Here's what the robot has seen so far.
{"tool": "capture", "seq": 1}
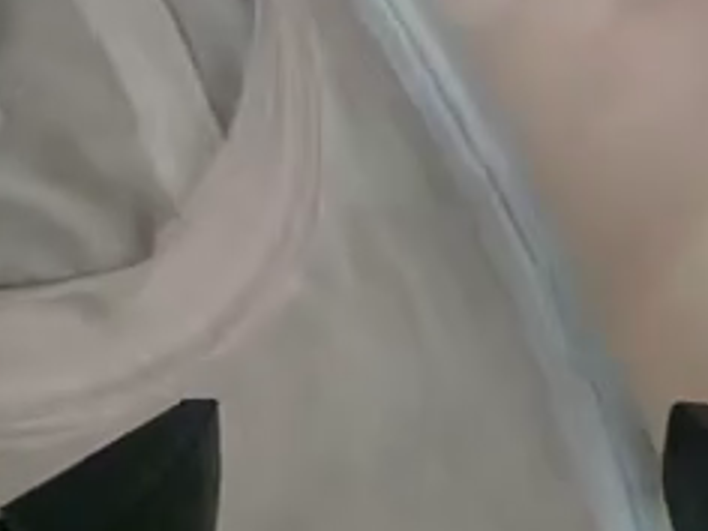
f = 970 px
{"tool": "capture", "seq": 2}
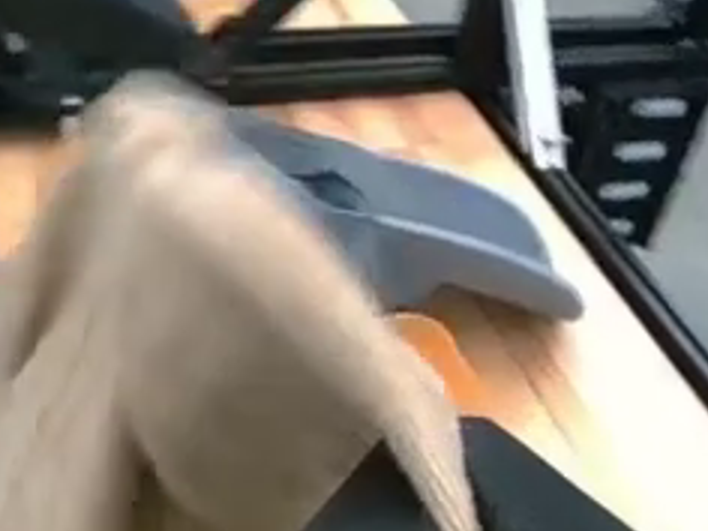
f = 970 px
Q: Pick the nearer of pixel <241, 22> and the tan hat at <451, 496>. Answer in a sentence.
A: The tan hat at <451, 496> is closer to the camera.
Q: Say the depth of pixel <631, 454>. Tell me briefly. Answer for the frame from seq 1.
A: Close to 160 mm.
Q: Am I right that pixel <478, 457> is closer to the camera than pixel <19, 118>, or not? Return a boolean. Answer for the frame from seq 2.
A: true
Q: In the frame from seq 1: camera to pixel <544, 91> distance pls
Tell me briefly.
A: Around 166 mm.
